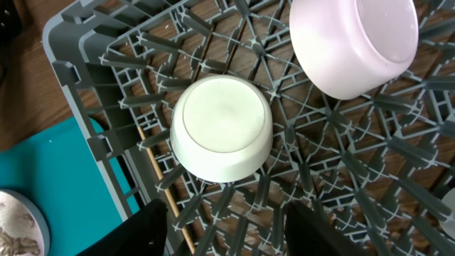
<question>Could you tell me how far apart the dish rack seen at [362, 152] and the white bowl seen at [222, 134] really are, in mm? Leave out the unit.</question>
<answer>186</answer>
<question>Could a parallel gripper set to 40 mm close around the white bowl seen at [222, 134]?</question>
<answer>no</answer>
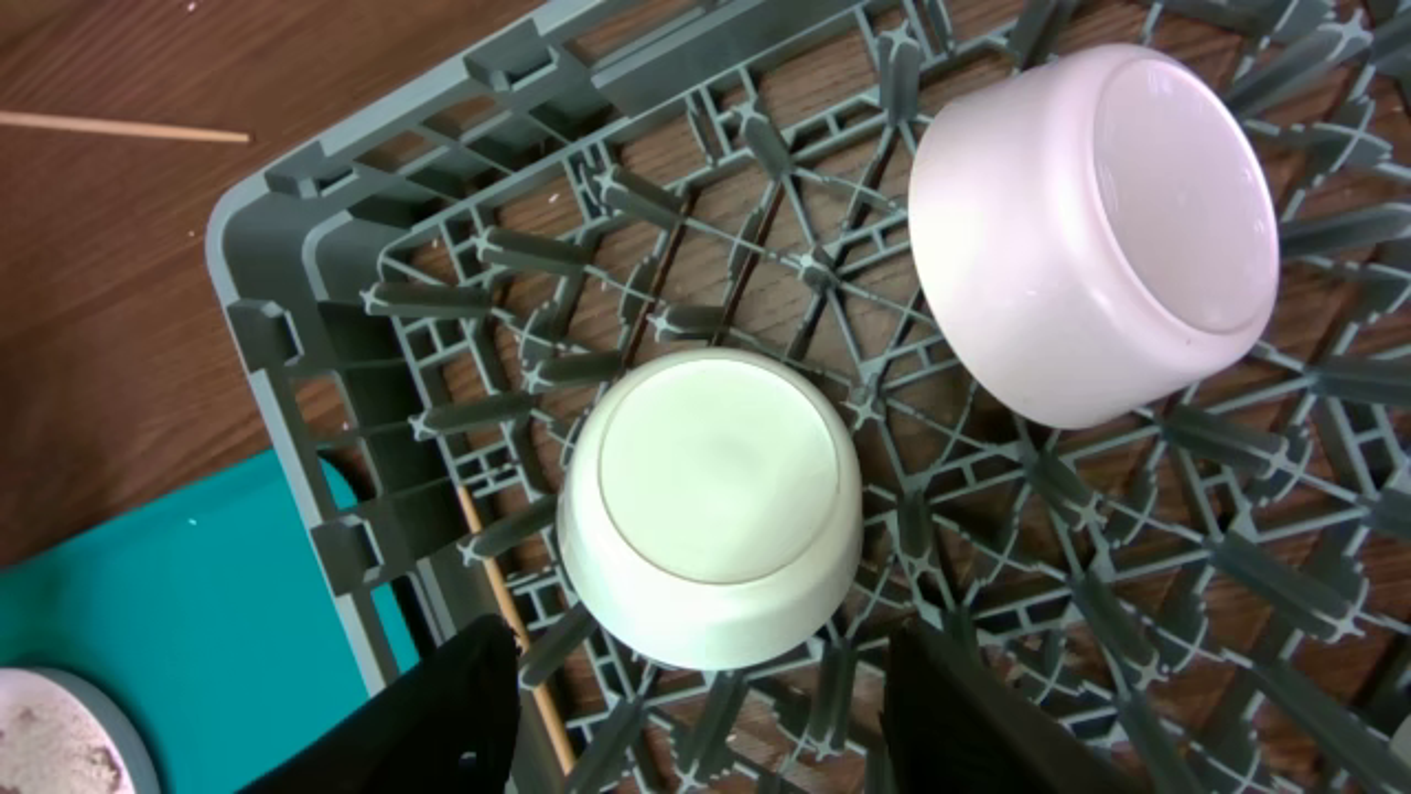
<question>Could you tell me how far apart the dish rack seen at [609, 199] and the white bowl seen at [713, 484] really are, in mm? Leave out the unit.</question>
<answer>106</answer>
